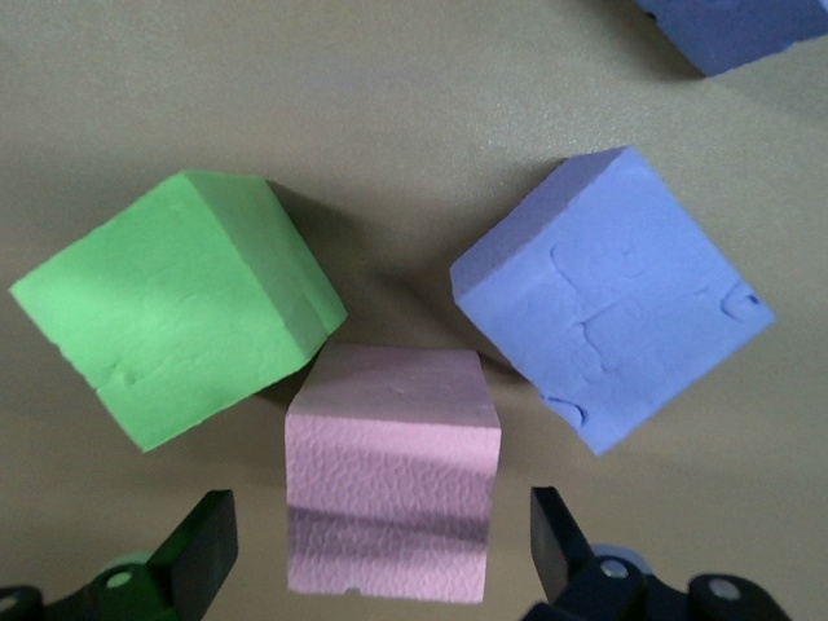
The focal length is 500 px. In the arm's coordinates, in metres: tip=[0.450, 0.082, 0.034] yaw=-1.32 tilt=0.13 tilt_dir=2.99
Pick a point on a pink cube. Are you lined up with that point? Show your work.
Pink cube: pixel (391, 454)
Where the gripper would land: (383, 494)
Gap right in the image: about 0.006 m
Gap up in the image: about 0.026 m
Image right, in the arm's axes = (cos(yaw), sin(yaw)) = (cos(-1.32), sin(-1.32)) = (0.248, -0.969)
Image up, in the arm's axes = (-sin(yaw), cos(yaw)) = (0.969, 0.248)
Move = gap right * image right + gap up * image up = 0.006 * (0.248, -0.969) + 0.026 * (0.969, 0.248) = (0.027, 0.001) m
Target = tip + move = (0.450, 0.082) + (0.027, 0.001) = (0.477, 0.083) m
Distance to move = sqrt(0.027^2 + 0.001^2) = 0.027 m
Lined up (within 0.02 m)? 0.027 >= 0.02, so no
